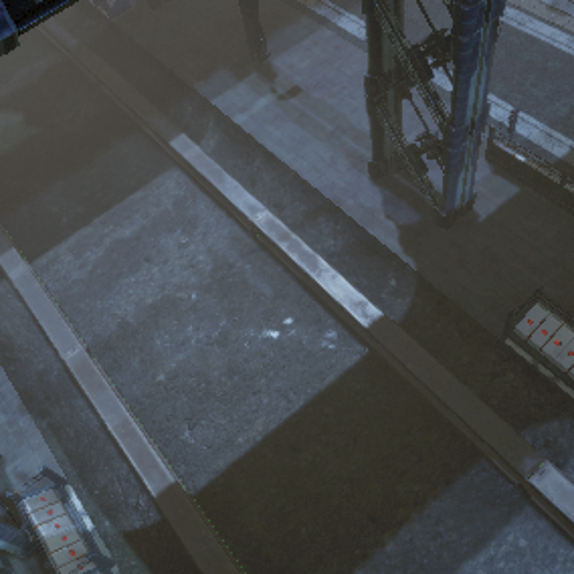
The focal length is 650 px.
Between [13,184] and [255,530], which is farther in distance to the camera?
[13,184]

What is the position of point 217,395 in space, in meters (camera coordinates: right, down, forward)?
(-1.91, 2.86, 17.04)

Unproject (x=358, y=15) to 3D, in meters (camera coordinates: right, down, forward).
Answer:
(2.42, -9.56, 22.92)

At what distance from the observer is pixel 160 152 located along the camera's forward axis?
22.2 metres

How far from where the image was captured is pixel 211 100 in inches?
852

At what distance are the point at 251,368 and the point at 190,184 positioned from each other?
7.14 meters

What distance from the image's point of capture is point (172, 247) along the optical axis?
19893mm

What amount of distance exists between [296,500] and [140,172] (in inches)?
481

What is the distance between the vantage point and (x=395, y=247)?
17.5m

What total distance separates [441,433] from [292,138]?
9.90 meters

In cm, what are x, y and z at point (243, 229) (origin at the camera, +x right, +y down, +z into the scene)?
(-142, -178, 1990)

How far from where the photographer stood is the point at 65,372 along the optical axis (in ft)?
58.9

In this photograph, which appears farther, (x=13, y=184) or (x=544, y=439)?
(x=13, y=184)

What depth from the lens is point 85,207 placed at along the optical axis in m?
21.3

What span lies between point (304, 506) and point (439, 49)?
10.8 meters

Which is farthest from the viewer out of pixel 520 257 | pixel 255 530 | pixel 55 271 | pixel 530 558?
pixel 55 271

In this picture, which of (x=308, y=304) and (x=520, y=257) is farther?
(x=308, y=304)

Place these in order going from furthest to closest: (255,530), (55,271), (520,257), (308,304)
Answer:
1. (55,271)
2. (308,304)
3. (520,257)
4. (255,530)

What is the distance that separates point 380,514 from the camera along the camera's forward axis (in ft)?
49.0

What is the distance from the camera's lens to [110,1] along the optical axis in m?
25.0

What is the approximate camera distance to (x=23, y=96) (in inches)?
985

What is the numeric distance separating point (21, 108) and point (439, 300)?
58.7ft

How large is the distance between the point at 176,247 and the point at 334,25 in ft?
32.4
